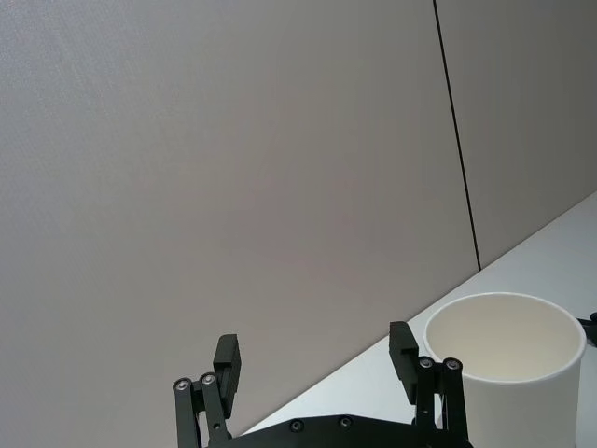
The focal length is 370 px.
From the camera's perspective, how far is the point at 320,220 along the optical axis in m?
0.365

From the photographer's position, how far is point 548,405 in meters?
0.190

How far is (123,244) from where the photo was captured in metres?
0.282

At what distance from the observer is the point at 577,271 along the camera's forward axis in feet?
1.474

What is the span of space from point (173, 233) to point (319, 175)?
0.146 metres

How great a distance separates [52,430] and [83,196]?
0.177 metres

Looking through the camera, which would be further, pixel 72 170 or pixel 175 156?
pixel 175 156

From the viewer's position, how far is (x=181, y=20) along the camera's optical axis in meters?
0.284

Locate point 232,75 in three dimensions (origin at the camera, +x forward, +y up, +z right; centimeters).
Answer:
(30.8, 12.0, -5.6)

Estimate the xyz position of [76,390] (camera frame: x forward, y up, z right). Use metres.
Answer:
(0.277, -0.131, -0.171)

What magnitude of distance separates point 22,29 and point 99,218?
13.3 centimetres

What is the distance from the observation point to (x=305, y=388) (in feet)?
1.241

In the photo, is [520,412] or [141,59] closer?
[520,412]

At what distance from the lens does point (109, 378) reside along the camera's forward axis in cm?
28.8

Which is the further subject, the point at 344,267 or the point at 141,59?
the point at 344,267

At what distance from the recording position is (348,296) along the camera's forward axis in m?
0.393

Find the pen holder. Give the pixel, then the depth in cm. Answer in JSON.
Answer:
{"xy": [509, 350], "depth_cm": 25.8}

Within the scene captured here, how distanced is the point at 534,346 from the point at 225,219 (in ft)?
0.821
